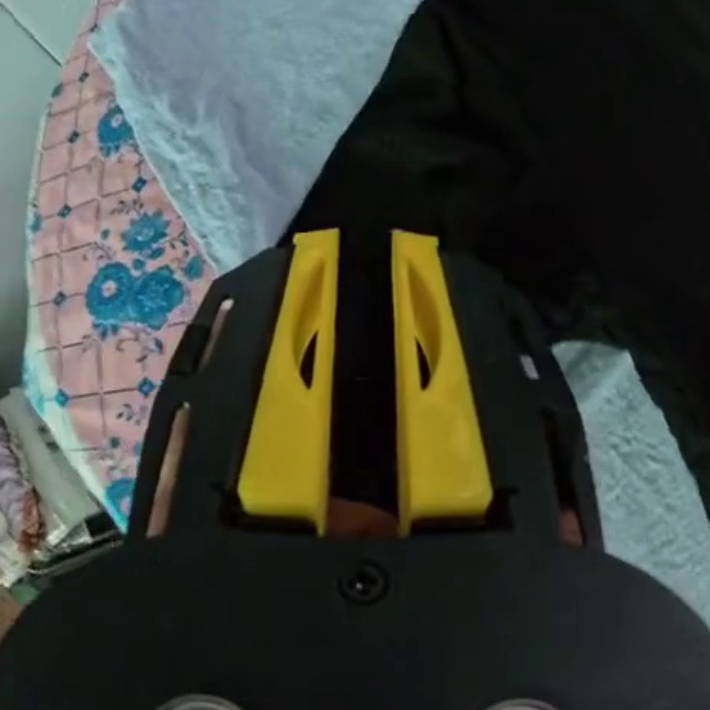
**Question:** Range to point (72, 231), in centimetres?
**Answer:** 37.3 centimetres

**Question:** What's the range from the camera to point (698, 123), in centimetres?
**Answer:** 26.3 centimetres

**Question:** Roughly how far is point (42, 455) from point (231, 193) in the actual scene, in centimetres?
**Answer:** 75.7 centimetres

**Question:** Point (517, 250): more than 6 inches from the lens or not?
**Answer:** yes

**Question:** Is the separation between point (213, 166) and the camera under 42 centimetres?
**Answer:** yes

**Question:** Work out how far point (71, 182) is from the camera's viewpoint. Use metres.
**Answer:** 0.380 metres

